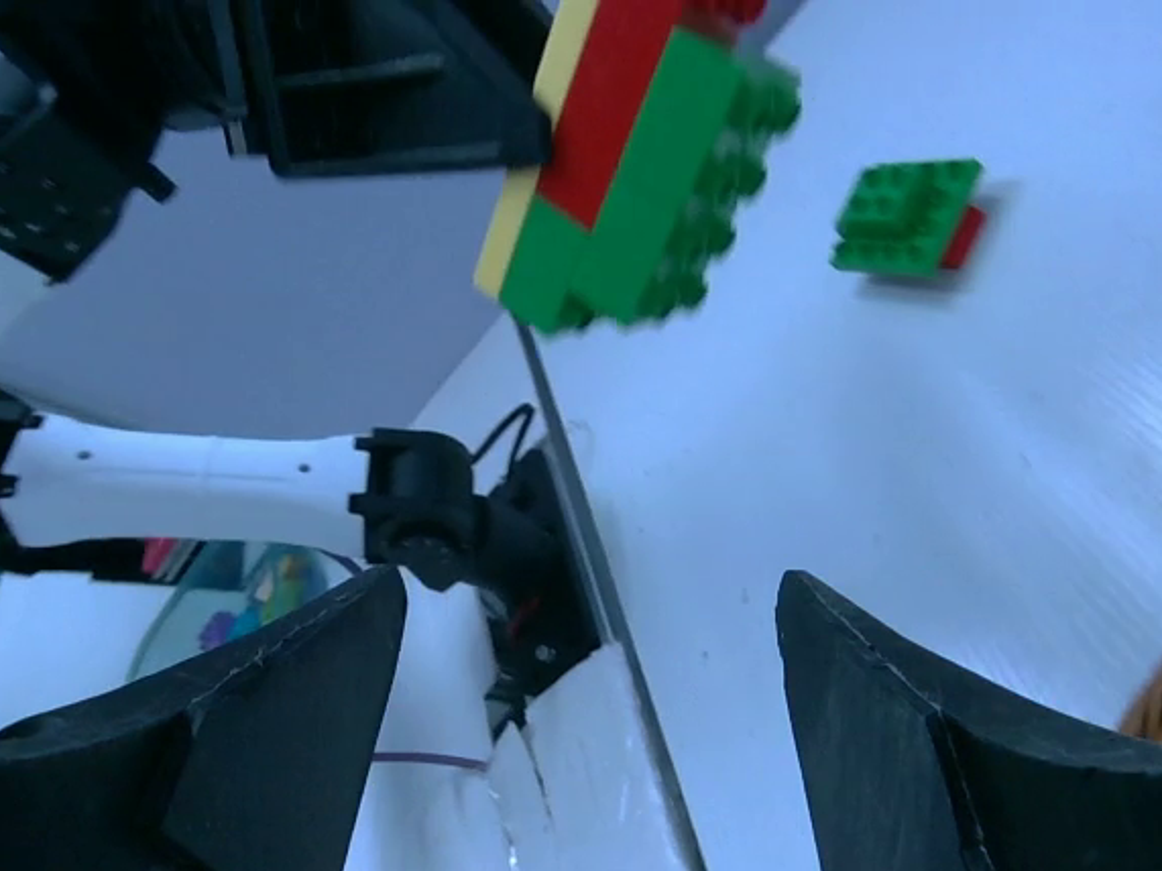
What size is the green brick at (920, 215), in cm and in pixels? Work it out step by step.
Real size ≈ 5.9 cm
Endpoints: (844, 212), (962, 218)
Size in pixels = √((962 − 844)² + (218 − 212)²) = 118 px
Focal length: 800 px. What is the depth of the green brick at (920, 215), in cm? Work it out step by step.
Distance = focal length × real size / size in pixels = 800 × 5.9 / 118 = 40.0 cm
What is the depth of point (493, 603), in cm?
61.4
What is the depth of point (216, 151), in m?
0.61
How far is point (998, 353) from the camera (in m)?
0.38
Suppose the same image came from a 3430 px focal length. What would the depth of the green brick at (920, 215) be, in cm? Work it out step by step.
Distance = focal length × real size / size in pixels = 3430 × 5.9 / 118 = 171.5 cm
